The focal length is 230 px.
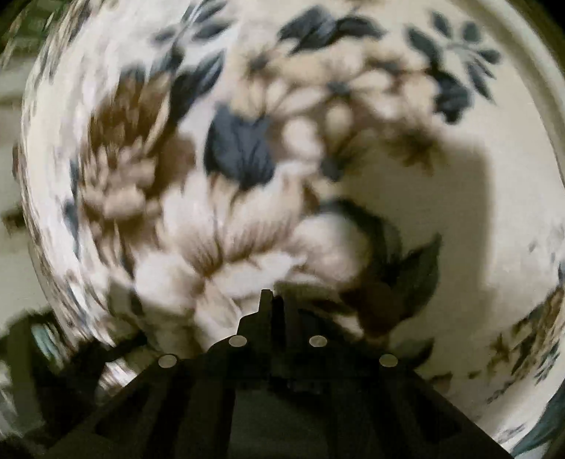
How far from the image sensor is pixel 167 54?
0.092m

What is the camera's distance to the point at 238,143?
0.327 feet

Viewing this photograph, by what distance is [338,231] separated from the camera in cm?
10.4

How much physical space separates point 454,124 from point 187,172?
0.452ft

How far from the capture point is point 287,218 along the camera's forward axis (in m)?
0.106

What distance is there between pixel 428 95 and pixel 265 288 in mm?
130

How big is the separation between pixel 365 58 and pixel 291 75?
0.121 feet

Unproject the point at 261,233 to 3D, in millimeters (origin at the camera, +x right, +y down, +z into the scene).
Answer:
(-10, 2, 110)

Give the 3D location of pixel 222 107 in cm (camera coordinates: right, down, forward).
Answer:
(-2.9, -5.9, 9.6)

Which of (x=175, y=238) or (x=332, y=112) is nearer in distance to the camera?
(x=332, y=112)

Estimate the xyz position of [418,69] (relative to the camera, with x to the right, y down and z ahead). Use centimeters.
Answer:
(6.6, -7.7, 7.4)

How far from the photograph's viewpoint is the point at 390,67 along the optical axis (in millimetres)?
77

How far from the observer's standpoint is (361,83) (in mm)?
82

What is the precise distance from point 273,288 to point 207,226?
49 mm

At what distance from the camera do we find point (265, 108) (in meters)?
0.093

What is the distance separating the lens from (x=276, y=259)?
114 mm

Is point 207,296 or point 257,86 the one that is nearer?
point 257,86

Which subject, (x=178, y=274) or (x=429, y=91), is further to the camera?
(x=178, y=274)

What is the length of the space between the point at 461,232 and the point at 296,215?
8.8 centimetres

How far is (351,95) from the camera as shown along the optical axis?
0.085 m

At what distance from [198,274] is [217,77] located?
0.110 m
